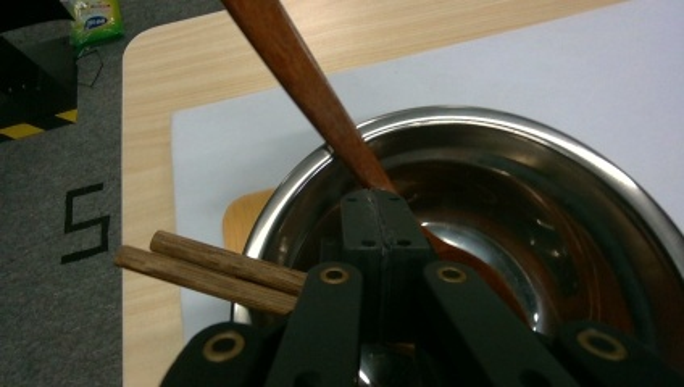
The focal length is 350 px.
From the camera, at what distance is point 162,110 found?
0.724 ft

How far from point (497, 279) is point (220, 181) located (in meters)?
0.133

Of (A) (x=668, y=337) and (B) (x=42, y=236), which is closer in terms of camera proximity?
(A) (x=668, y=337)

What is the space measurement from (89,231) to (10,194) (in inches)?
10.83

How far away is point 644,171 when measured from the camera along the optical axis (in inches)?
6.40

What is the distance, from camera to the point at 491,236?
140 mm

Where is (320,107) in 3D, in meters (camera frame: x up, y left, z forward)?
(0.028, 0.007, 0.113)

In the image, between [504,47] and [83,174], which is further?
[83,174]

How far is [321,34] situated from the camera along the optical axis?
23.5 centimetres

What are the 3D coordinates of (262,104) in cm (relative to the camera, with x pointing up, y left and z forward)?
(4.9, 4.3, 19.1)

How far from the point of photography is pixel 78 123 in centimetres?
101.4

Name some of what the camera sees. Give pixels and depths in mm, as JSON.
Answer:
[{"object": "spoon", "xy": [297, 73], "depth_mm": 112}]

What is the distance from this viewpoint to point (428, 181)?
0.135 meters

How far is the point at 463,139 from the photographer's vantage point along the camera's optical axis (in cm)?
12.5

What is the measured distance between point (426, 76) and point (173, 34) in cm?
18.1

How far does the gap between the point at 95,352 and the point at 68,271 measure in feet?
0.706

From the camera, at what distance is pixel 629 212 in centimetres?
10.8

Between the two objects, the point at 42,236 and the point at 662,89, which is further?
the point at 42,236
